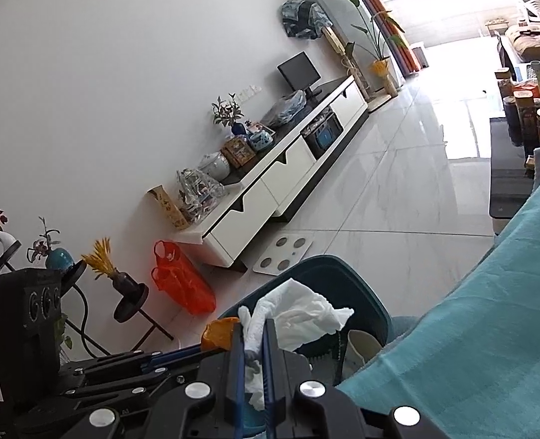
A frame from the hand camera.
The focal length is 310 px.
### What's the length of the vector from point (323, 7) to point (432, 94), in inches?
Around 51.0 inches, point to point.

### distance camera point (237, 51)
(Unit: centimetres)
That's 207.1 centimetres.

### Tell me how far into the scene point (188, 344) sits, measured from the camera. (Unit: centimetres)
Roughly 143.7 centimetres.

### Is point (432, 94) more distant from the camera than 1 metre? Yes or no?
yes

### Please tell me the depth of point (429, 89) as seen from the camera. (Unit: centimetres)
Point (429, 89) sits about 236.9 centimetres away.

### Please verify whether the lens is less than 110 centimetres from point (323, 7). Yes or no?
no

